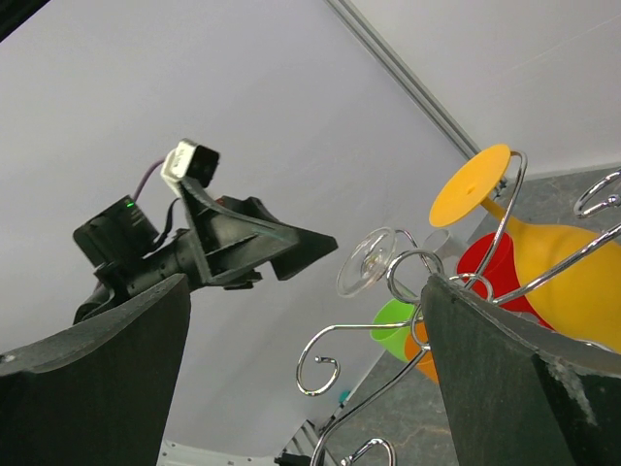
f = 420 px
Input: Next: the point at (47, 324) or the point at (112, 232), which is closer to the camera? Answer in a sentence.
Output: Between the point at (47, 324) and the point at (112, 232), the one more in the foreground is the point at (112, 232).
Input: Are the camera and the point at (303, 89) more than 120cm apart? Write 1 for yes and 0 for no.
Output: 0
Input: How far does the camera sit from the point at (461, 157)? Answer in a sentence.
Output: In this image, the depth of the point at (461, 157) is roughly 101.3cm.
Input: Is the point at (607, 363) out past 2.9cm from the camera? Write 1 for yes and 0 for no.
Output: 1
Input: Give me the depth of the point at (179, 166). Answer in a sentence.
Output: The camera is separated from the point at (179, 166) by 39.8cm.
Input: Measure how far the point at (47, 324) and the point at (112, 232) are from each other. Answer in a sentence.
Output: The straight-line distance between the point at (47, 324) and the point at (112, 232) is 49.1cm.
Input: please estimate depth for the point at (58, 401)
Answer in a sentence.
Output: From the viewpoint of this photo, the point at (58, 401) is 7.1cm away.
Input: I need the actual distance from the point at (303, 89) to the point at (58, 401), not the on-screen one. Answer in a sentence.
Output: The distance from the point at (303, 89) to the point at (58, 401) is 89.3cm.
